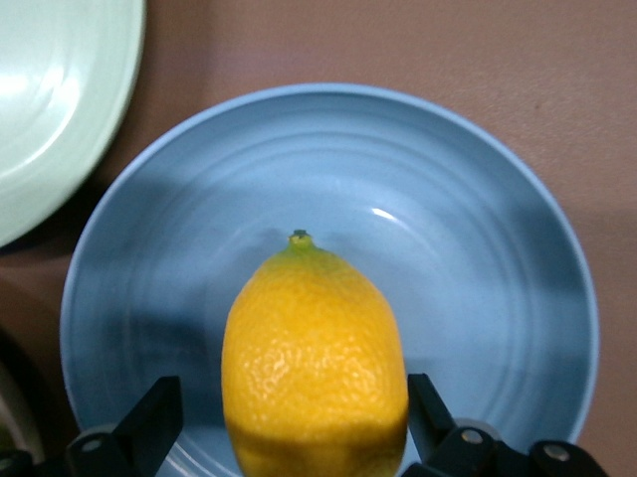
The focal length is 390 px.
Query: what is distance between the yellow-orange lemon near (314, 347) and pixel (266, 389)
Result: About 0.017 m
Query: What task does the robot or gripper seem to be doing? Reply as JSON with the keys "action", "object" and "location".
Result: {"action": "picking up or putting down", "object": "lemon", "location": "blue plate"}
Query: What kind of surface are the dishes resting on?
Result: A plain brown tabletop or similar flat surface
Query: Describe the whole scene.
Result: A yellow lemon with a greenish tip is between two black gripper fingers, over a round blue plate. Part of a pale green dish shows at the upper left, and the edge of another light-coloured object is at the lower left. Everything is on a plain brown surface.
